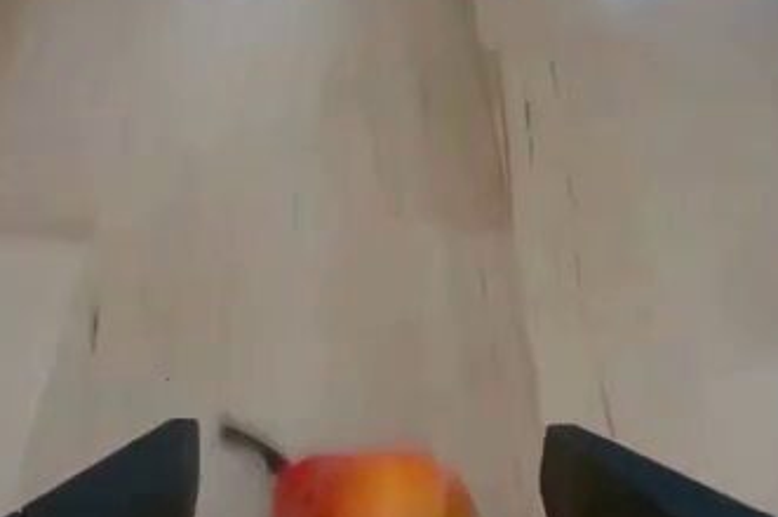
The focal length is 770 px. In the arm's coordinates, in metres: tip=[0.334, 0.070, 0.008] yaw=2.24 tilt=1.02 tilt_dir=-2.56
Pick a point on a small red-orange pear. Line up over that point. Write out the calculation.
Small red-orange pear: pixel (374, 511)
Where the gripper would land: (387, 450)
Offset right in the picture ≈ -0.002 m
Offset up in the picture ≈ -0.010 m
Picture right, in the arm's axes = (cos(yaw), sin(yaw)) = (cos(2.24), sin(2.24)) = (-0.620, 0.784)
Picture up, in the arm's axes = (-sin(yaw), cos(yaw)) = (-0.784, -0.620)
Move = offset right · picture right + offset up · picture up = -0.002 · (-0.620, 0.784) + (-0.010) · (-0.784, -0.620) = (0.009, 0.005) m
New position = tip + move = (0.334, 0.070) + (0.009, 0.005) = (0.343, 0.075) m
Distance to move = √(0.009² + 0.005²) = 0.010 m
Lined up to begin with (within 0.02 m)? 0.010 < 0.02, so yes
